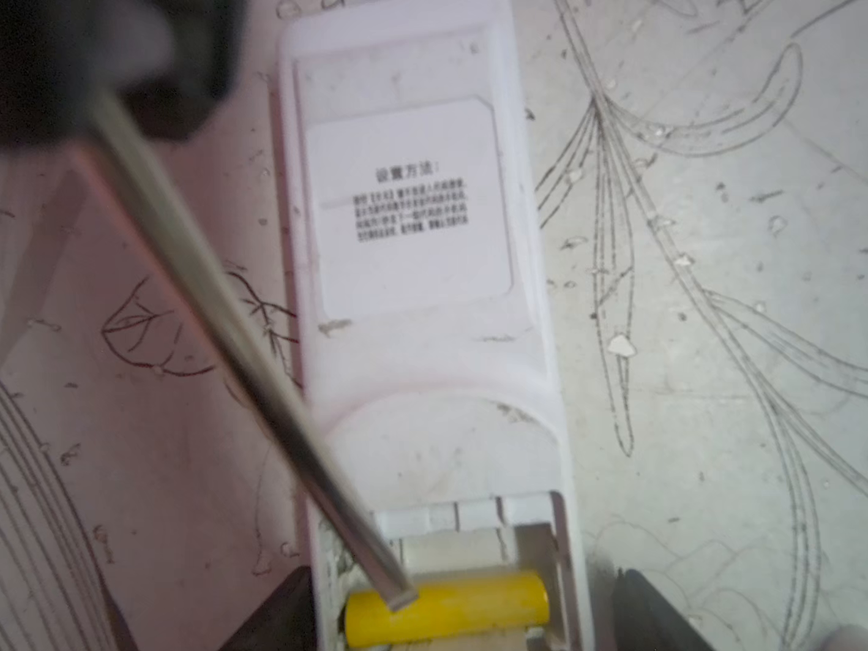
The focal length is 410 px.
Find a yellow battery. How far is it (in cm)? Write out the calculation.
Position in the image: (460, 605)
Endpoints: (344, 621), (547, 595)
Size in the image = √((547 - 344)² + (621 - 595)²) = 205 px
Actual size ≈ 4.2 cm
Distance = focal length × actual size / size in the image = 410 × 4.2 / 205 = 8.4 cm
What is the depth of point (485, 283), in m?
0.089
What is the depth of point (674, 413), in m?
0.099
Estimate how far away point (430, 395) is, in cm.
8.7
